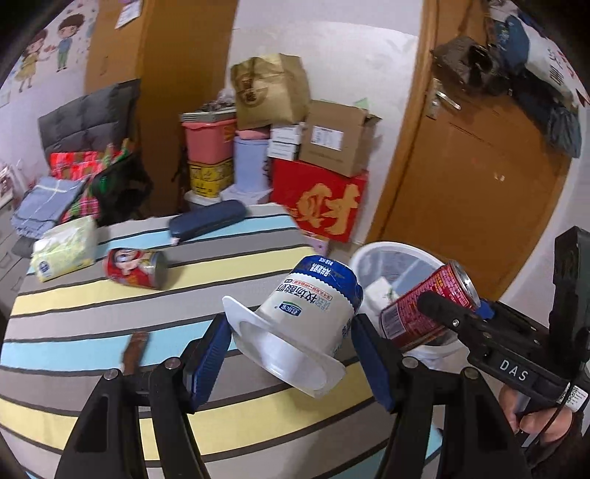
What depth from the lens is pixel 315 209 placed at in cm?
95.9

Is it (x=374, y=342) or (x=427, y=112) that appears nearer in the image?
(x=374, y=342)

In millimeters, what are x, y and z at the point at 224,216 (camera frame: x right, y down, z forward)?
(-118, -72, 375)

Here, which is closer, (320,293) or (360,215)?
(320,293)

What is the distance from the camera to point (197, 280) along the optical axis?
0.932 feet

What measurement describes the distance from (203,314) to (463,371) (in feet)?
0.83

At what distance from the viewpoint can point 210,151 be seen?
875mm

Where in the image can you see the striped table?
(92, 299)

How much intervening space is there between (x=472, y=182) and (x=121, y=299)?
1145 millimetres

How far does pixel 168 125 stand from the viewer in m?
0.77

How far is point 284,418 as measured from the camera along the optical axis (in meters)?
0.17

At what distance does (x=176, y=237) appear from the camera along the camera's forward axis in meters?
0.33

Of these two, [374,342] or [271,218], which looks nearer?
[374,342]

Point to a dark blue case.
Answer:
(207, 221)

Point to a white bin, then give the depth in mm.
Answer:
(391,251), 409 mm

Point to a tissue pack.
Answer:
[63, 252]

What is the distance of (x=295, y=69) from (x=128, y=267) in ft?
2.89

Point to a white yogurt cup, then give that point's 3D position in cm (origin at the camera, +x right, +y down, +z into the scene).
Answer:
[299,317], at (0.3, 2.6, 9.8)

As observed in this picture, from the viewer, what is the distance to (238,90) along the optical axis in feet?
2.23

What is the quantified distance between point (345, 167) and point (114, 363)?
850mm

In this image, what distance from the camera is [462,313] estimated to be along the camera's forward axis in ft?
0.38

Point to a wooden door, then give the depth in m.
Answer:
(479,177), 0.661 m

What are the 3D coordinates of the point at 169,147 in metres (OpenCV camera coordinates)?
(-0.561, -0.507, 0.836)
